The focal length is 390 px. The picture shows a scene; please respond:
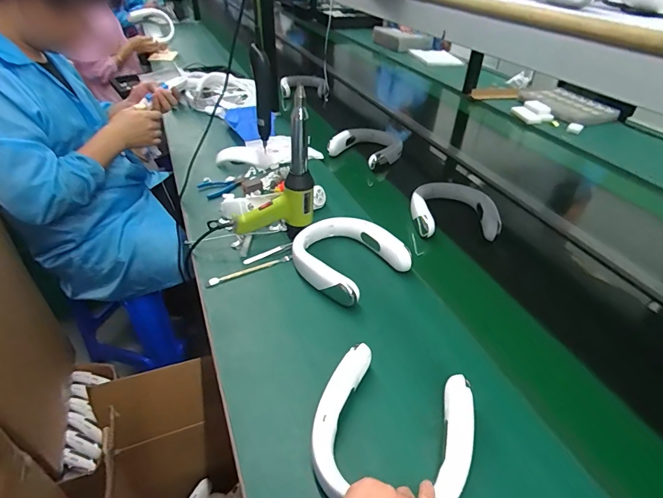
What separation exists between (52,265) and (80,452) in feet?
1.508

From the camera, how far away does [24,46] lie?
0.858 m

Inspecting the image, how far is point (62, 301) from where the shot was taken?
139.7 centimetres

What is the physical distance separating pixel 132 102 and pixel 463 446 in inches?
43.19

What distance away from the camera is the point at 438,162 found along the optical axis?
211.7 centimetres

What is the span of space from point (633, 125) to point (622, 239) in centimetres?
46.8

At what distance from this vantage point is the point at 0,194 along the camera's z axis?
80.7 centimetres

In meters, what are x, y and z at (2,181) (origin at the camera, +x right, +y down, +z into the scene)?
(-0.641, -0.130, 0.783)

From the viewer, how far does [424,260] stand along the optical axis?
0.893 meters

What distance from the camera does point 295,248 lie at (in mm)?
746

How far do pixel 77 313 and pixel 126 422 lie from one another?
0.785 meters

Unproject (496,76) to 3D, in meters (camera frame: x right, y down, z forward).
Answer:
(0.790, -0.826, 1.846)

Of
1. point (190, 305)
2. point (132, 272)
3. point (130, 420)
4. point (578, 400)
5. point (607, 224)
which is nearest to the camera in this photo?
point (578, 400)

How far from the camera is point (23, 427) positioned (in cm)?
90.1

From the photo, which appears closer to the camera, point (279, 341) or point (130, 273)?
point (279, 341)

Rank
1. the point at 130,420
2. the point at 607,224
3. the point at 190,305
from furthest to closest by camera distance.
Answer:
the point at 607,224, the point at 190,305, the point at 130,420

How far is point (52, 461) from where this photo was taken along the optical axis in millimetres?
898

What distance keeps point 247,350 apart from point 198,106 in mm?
1091

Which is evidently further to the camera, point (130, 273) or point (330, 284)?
point (130, 273)

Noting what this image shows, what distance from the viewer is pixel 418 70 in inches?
92.72

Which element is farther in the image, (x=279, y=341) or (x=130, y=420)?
(x=130, y=420)

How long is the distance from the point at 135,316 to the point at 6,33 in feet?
2.809

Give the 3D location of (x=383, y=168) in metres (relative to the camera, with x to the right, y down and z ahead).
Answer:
(0.155, -0.239, 1.150)
